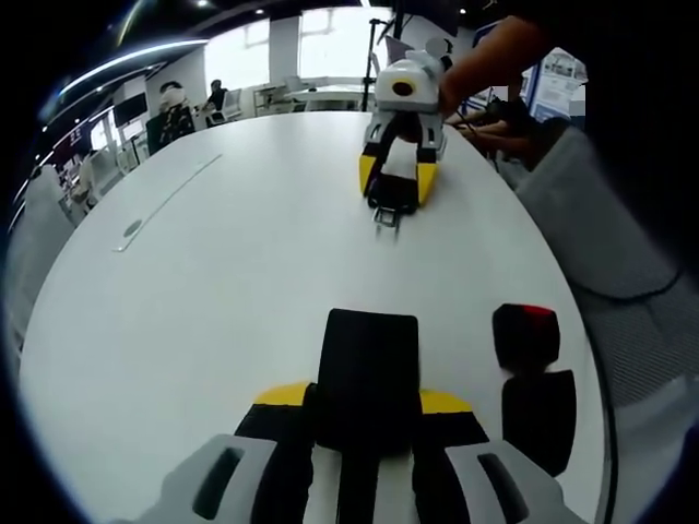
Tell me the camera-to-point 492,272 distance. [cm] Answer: Approximately 19.1 cm.
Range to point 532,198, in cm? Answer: Approximately 28.1 cm.
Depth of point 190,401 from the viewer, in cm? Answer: Approximately 10.5 cm.
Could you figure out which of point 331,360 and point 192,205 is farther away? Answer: Point 192,205.
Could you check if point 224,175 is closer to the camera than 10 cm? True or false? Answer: False.
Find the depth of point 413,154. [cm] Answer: Approximately 36.6 cm.
